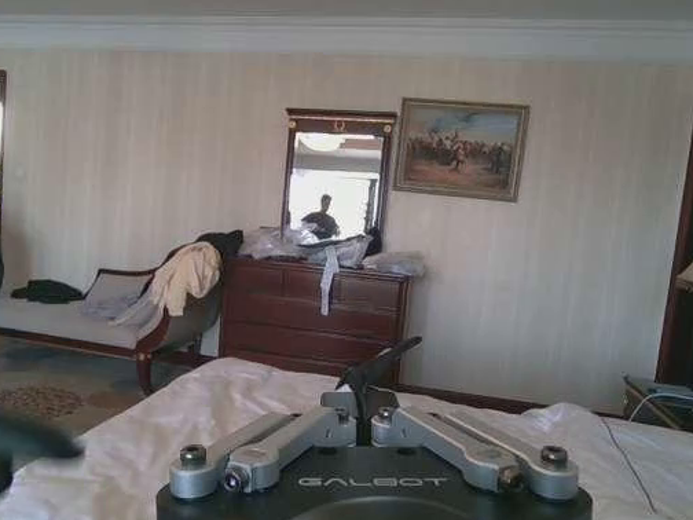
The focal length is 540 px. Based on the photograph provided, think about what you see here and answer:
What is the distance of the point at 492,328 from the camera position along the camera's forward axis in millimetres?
3614

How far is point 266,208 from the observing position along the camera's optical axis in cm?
386.7

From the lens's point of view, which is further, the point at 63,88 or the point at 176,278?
the point at 63,88

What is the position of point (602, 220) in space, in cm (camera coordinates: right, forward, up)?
(162.4, 346.3, 24.7)

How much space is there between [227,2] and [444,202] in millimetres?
1951

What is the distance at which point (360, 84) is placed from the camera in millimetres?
3707

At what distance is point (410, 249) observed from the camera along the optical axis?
3690 mm

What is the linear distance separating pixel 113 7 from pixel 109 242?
170.1cm

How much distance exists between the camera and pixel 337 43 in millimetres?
3725

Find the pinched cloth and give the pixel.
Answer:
(371, 367)

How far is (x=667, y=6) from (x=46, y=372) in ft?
14.49

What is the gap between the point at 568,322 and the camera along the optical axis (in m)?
3.53

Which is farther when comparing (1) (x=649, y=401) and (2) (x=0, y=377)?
(2) (x=0, y=377)

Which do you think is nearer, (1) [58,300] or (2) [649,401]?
(2) [649,401]

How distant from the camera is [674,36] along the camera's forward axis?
3343 mm

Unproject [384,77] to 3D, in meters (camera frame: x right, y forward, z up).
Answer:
(0.253, 3.678, 1.230)

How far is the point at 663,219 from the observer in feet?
11.14

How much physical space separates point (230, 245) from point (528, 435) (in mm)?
2357
